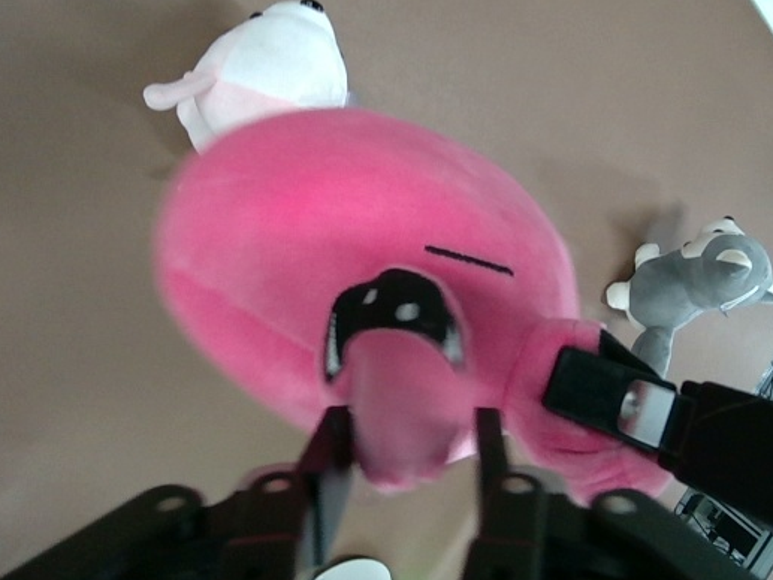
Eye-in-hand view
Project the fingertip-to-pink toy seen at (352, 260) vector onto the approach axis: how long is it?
48 mm
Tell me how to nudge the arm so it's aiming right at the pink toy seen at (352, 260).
24 mm left / 52 mm up
